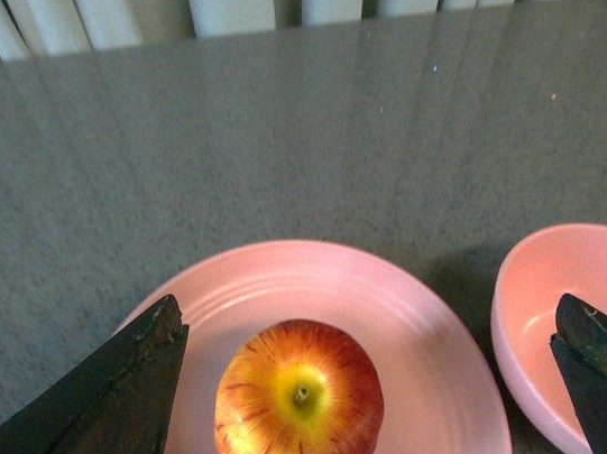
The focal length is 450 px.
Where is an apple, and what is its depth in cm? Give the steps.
Pixel: (299, 401)
Edge pixels: (217, 394), (382, 394)
Size in the image = 382 − 217 = 165 px
True size ≈ 6.4 cm
Depth = focal length × true size / size in the image = 450 × 6.4 / 165 = 17.5 cm
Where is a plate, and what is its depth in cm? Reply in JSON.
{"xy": [445, 418], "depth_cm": 22.2}
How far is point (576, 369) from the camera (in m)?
0.090
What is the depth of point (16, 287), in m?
0.274
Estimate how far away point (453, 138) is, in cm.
40.5
